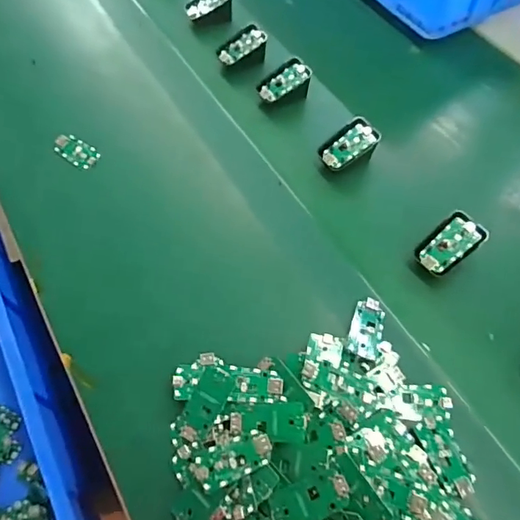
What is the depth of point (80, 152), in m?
0.57
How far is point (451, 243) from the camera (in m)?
0.47
